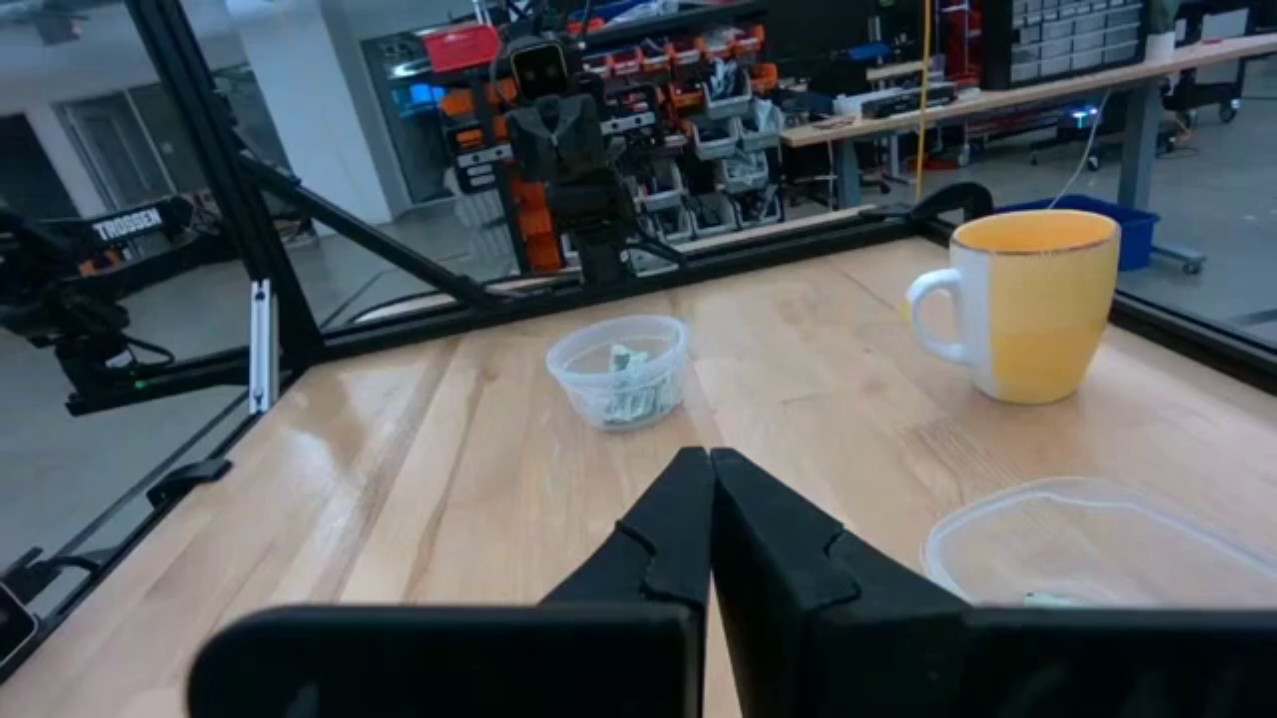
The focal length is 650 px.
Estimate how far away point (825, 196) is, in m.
3.20
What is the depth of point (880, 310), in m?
0.58
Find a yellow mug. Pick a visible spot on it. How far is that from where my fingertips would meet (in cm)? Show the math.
Where the fingertips would meet: pixel (703, 475), depth ≈ 10.9 cm
Yellow mug: pixel (1030, 278), depth ≈ 35.5 cm
Ahead = object depth - fingertip depth = 35.5 - 10.9 = 24.6 cm
Right of the fingertips ≈ 20.4 cm
Down from the fingertips ≈ -6.6 cm
Straight-line distance = √(ahead² + right² + down²) = √(24.6² + 20.4² + (-6.6)²) = 32.6 cm
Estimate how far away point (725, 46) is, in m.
2.17
